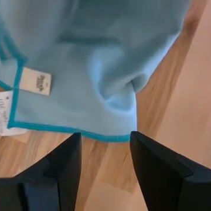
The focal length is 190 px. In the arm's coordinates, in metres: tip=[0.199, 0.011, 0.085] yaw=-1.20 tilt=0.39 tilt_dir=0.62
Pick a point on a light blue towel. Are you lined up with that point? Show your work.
Light blue towel: pixel (91, 65)
Where the gripper would land: (106, 128)
Error right in the image ≈ -0.014 m
Error up in the image ≈ 0.066 m
Image right, in the arm's axes = (cos(yaw), sin(yaw)) = (cos(-1.20), sin(-1.20)) = (0.362, -0.932)
Image up, in the arm's axes = (-sin(yaw), cos(yaw)) = (0.932, 0.362)
Move = error right * image right + error up * image up = -0.014 * (0.362, -0.932) + 0.066 * (0.932, 0.362) = (0.056, 0.037) m
Target = tip + move = (0.199, 0.011) + (0.056, 0.037) = (0.255, 0.048) m
Length of the move = sqrt(0.056^2 + 0.037^2) = 0.067 m
Lined up (within 0.02 m)? 0.067 >= 0.02, so no
